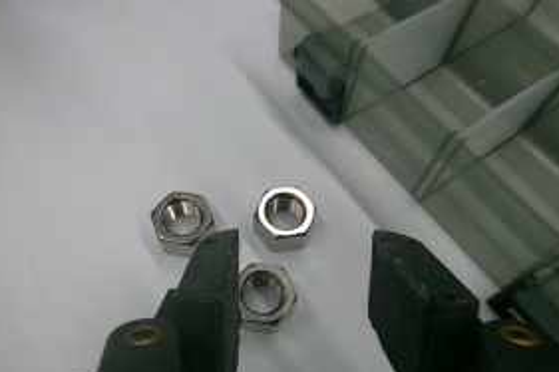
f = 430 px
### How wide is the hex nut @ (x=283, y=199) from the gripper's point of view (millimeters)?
21 millimeters

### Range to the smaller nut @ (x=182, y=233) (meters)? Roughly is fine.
0.16 meters

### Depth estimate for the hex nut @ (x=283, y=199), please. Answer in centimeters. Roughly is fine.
16 centimeters

